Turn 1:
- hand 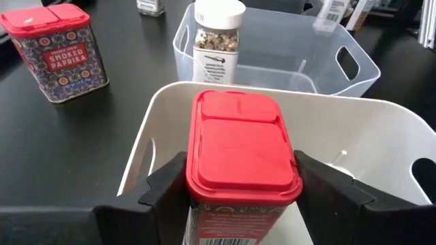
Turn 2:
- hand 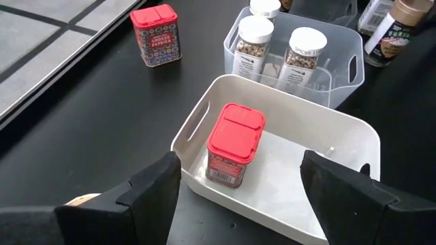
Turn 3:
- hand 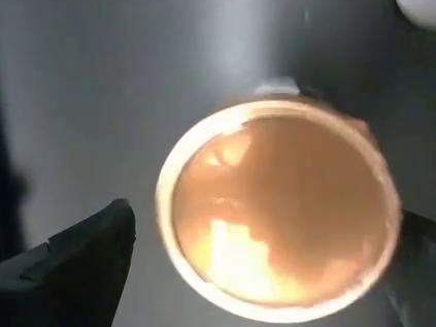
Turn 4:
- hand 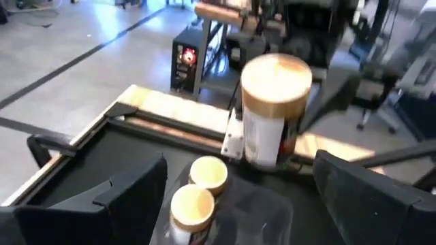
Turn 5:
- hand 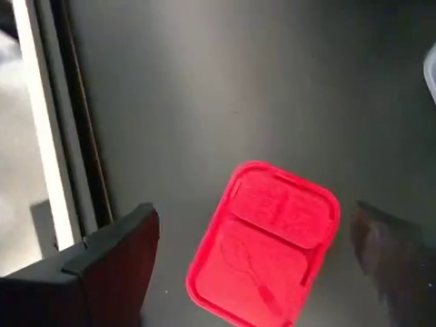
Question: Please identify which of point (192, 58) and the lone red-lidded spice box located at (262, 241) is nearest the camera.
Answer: lone red-lidded spice box located at (262, 241)

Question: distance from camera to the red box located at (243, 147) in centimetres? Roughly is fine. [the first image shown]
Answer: 9

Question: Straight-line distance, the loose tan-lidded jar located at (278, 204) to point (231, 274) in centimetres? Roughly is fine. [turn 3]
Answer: 2

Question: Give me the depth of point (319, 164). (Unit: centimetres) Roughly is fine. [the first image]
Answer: 9

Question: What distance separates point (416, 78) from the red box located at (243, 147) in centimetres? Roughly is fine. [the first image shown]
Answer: 44

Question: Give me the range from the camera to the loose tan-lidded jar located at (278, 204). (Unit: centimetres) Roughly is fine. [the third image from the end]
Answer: 8

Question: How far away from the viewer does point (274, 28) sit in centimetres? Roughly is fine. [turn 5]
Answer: 21

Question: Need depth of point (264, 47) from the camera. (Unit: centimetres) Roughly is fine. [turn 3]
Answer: 17

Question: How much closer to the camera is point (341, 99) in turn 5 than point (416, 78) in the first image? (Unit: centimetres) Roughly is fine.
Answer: 17

